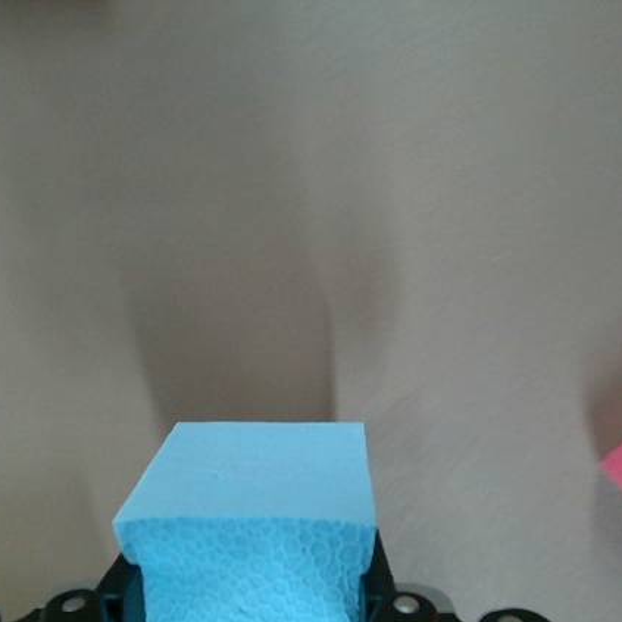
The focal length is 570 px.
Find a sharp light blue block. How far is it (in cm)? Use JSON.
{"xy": [247, 522], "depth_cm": 12.6}
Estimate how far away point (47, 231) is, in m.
0.213
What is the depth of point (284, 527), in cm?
12.6
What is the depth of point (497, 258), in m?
0.203
